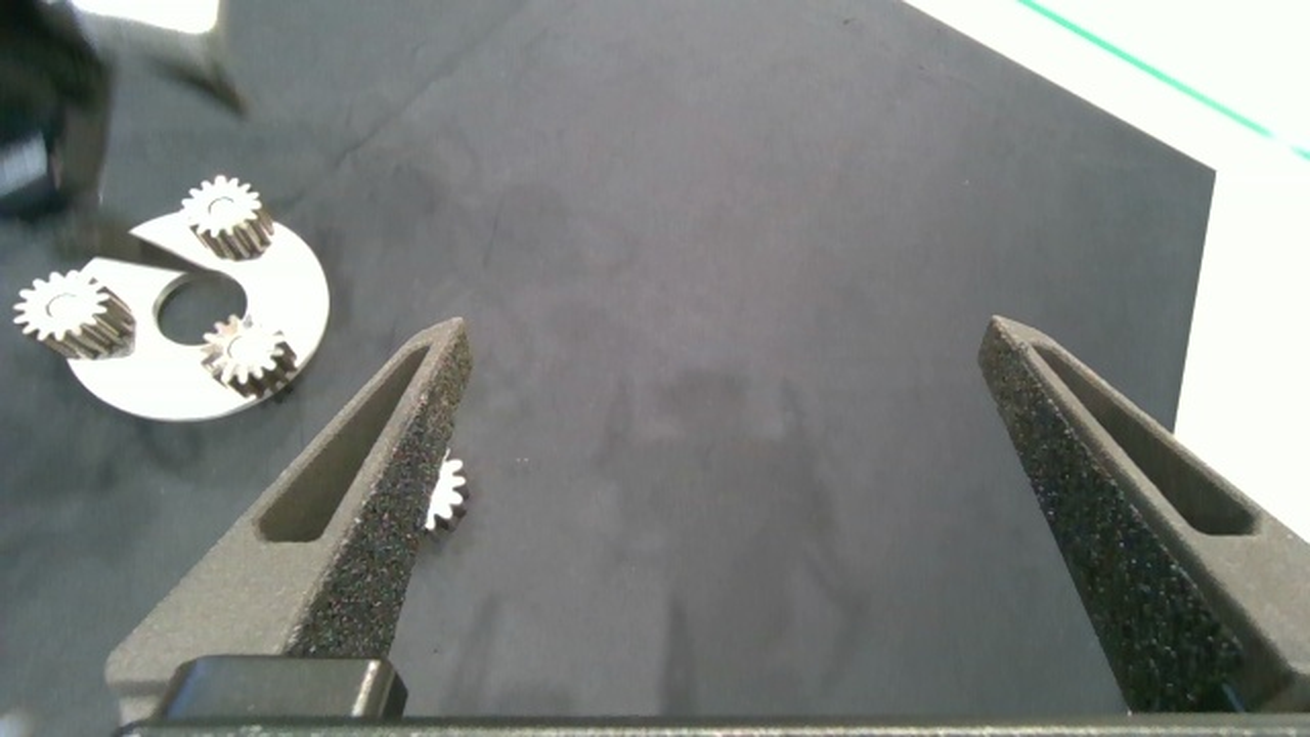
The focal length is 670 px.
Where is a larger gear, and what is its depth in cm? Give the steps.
Pixel: (230, 222)
Endpoints: (204, 243), (255, 192)
Size in pixels = √((255 - 204)² + (243 - 192)²) = 72 px
True size ≈ 4.1 cm
Depth = focal length × true size / size in pixels = 670 × 4.1 / 72 = 38.2 cm
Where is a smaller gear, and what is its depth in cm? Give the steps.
Pixel: (74, 316)
Endpoints: (56, 351), (97, 280)
Size in pixels = √((97 - 56)² + (351 - 280)²) = 82 px
True size ≈ 4.2 cm
Depth = focal length × true size / size in pixels = 670 × 4.2 / 82 = 34.3 cm
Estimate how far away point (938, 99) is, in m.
0.590
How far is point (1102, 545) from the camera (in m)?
0.089
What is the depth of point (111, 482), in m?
0.357
